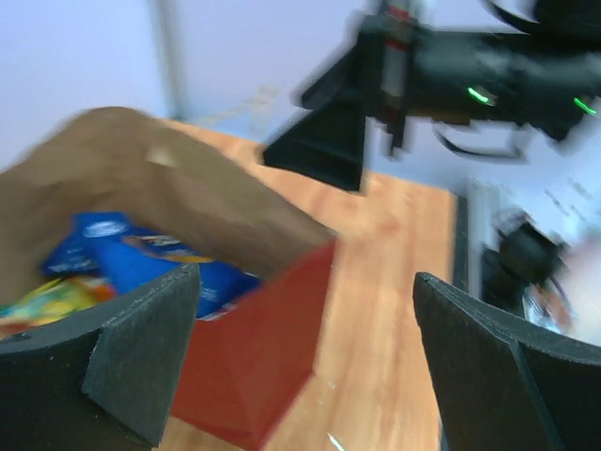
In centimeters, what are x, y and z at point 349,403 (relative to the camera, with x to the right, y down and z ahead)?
(5.3, 21.4, 44.6)

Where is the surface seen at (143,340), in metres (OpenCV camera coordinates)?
(-0.044, 0.030, 0.099)

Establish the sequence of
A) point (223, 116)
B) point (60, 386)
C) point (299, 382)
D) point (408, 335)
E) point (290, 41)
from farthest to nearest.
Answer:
point (223, 116), point (290, 41), point (408, 335), point (299, 382), point (60, 386)

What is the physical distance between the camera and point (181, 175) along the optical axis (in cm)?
38.9

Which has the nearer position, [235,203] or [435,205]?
[235,203]

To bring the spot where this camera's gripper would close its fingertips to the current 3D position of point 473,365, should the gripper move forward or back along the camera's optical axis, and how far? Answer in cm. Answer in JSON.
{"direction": "back", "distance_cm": 5.5}

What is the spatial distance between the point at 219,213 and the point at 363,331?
27.4cm

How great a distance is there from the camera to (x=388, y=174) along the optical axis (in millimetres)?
872

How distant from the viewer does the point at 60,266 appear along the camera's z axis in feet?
1.27

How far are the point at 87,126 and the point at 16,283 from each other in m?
0.17

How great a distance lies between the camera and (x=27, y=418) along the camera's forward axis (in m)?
0.06

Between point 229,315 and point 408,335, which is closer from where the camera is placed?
point 229,315

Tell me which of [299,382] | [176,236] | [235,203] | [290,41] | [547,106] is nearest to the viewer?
[547,106]

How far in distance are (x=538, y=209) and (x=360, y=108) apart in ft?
2.37

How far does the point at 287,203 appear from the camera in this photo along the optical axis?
32.2 centimetres

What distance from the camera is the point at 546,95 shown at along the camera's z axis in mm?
212

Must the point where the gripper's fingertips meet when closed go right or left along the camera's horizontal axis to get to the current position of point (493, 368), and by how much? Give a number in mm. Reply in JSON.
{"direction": "right", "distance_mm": 44}

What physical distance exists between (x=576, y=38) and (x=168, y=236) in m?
0.44

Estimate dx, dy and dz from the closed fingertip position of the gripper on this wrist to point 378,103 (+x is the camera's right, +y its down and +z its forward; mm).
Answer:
(42, -89, 58)

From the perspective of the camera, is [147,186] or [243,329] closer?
[243,329]

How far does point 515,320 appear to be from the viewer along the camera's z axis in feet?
0.31

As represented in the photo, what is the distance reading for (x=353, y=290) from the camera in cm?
57.0

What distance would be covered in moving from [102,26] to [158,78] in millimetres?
190

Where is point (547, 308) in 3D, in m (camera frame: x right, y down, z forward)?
(0.380, 0.126, 0.573)

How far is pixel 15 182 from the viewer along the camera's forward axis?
1.054 ft

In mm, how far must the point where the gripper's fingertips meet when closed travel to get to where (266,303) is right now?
114

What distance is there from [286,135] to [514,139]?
662mm
